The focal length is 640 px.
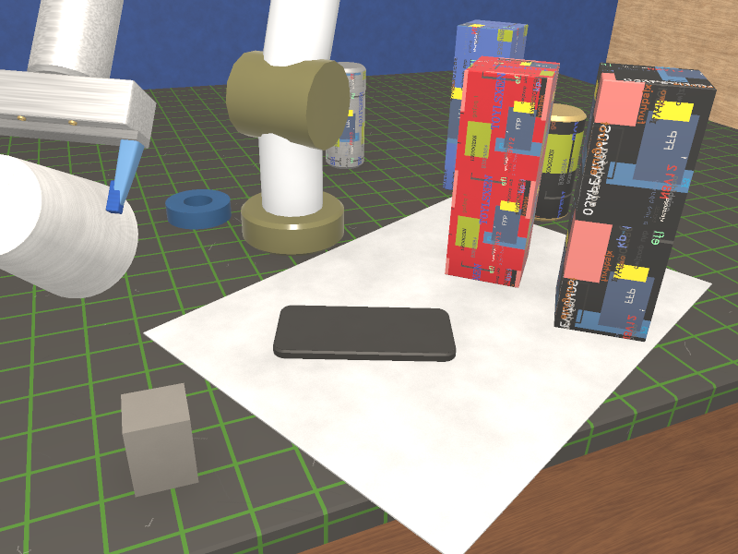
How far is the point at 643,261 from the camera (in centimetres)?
49.7

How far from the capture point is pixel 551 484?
5.117 feet

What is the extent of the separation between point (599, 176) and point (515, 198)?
0.097 m

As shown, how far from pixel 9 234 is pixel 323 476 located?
0.747ft

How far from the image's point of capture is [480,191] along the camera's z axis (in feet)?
1.875

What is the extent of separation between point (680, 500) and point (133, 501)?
150.4 cm

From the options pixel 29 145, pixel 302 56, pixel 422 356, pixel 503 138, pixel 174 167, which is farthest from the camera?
pixel 29 145

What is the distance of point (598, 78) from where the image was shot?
492mm

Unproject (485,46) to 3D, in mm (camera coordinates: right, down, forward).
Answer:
(132, -261, 727)

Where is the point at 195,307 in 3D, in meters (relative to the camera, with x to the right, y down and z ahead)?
(-0.152, 0.026, 0.559)

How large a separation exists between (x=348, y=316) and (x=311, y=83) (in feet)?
0.689

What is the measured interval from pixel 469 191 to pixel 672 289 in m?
0.219

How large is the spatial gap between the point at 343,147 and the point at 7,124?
50.2cm

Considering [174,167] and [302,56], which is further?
[174,167]

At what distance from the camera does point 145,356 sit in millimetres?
494

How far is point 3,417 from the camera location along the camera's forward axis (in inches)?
16.92

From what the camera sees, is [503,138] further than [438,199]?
No

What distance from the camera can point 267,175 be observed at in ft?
2.089

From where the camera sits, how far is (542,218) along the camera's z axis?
73.9 centimetres

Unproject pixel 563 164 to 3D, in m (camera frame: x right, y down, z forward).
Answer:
(0.215, -0.124, 0.709)

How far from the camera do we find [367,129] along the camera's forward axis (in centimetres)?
105.5

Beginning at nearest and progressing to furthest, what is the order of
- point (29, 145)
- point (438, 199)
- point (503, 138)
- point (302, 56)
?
point (503, 138) < point (302, 56) < point (438, 199) < point (29, 145)

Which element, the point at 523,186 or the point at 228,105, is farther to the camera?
the point at 228,105
